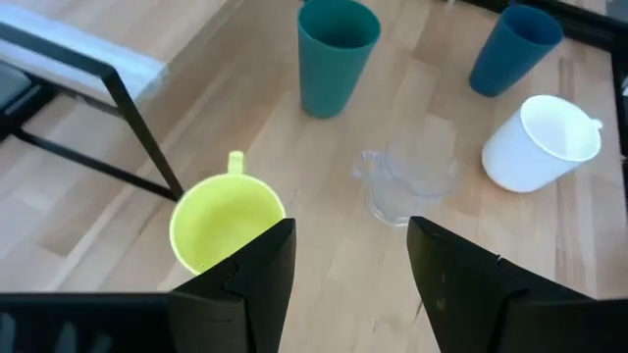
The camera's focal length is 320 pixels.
Prompt: To move the view from the handle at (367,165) over to the white mug, should the frame pan left or right?
Response: right

Prompt: Turning the photo upside down by spinning it 180 degrees, on which side would the white mug appear, right or left?
Response: left

Prompt: After rotating the image 180 degrees, would the teal-green cup be shown higher than the white mug?
Response: no

Prompt: Is it a mistake to think the handle is smaller in real life than the white mug?
Response: no

Prompt: If you need the longer item, which of the white mug or the handle should you not choose?
Response: the handle

